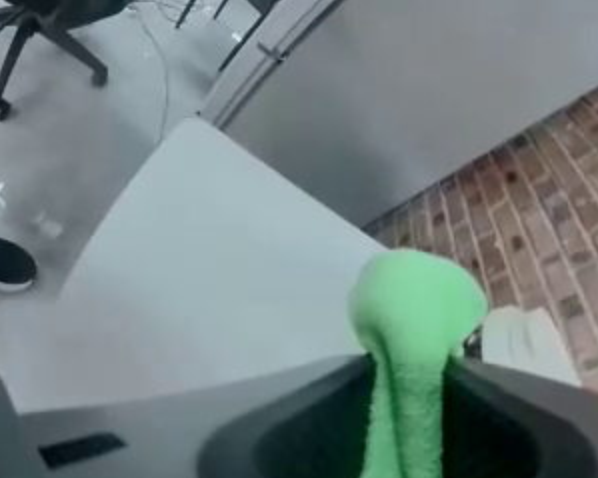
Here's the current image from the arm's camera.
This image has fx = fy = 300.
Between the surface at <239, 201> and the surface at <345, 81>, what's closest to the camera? the surface at <239, 201>
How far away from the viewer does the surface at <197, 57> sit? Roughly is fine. ~1391 mm
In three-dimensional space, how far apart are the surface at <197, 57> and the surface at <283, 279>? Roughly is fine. ~1520 mm
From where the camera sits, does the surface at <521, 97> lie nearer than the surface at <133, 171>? yes
